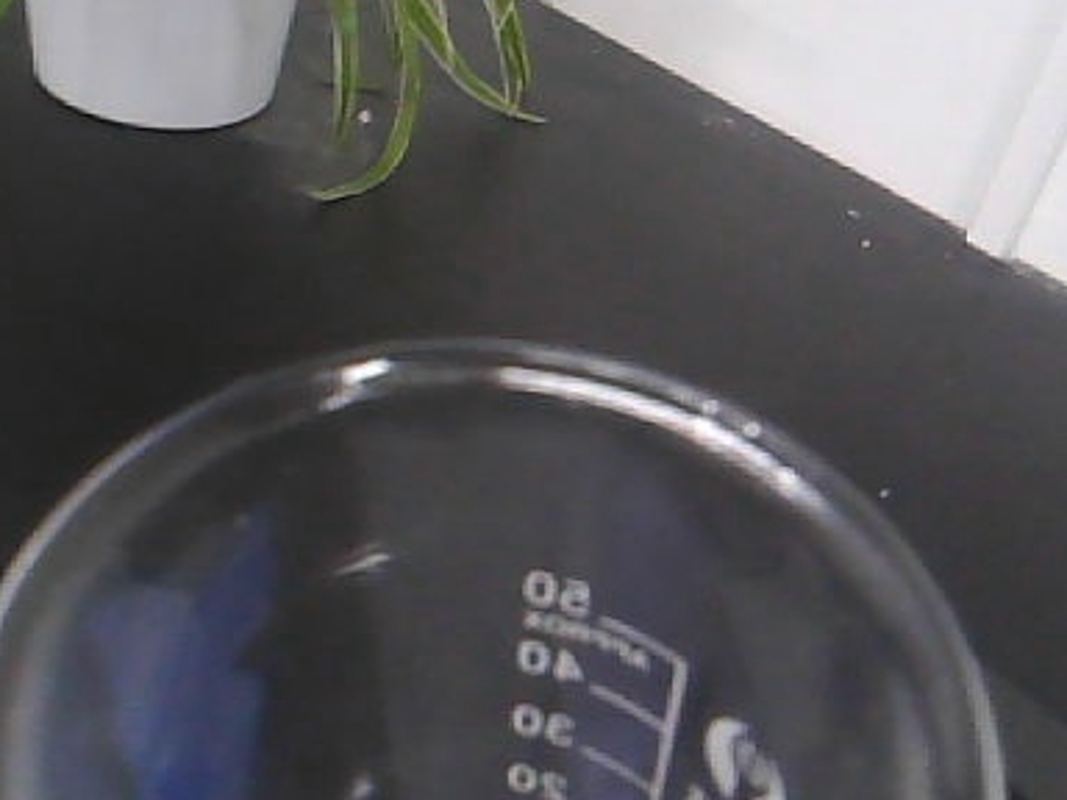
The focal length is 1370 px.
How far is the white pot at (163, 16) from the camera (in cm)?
77.2
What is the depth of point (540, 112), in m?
0.947
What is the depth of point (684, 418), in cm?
10.9
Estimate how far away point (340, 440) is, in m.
0.110
